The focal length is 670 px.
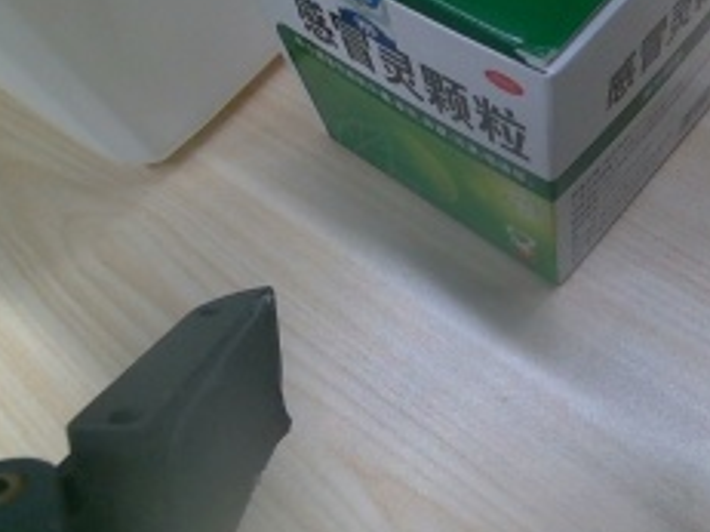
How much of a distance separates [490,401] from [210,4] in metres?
0.12

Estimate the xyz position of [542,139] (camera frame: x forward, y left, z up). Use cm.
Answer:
(10.9, -3.1, 2.1)

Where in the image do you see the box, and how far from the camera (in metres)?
[511, 53], 0.098 metres

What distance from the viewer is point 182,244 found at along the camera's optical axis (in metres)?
0.19

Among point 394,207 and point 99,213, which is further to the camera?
point 99,213

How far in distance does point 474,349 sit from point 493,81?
0.229 ft

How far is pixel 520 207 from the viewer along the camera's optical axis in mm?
136

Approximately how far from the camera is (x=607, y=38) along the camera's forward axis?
100mm

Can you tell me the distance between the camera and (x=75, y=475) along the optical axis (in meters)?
0.07

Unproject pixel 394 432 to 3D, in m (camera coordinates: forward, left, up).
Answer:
(0.152, -0.010, -0.038)

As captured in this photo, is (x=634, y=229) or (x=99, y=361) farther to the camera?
(x=99, y=361)

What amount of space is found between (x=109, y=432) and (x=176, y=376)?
0.01 meters

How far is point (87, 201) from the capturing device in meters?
0.21

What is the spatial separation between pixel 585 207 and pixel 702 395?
4.9cm

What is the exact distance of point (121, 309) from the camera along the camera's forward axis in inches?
7.45

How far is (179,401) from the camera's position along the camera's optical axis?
0.240 feet

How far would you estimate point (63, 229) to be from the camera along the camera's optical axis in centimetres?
20.8

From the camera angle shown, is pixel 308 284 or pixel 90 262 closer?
pixel 308 284
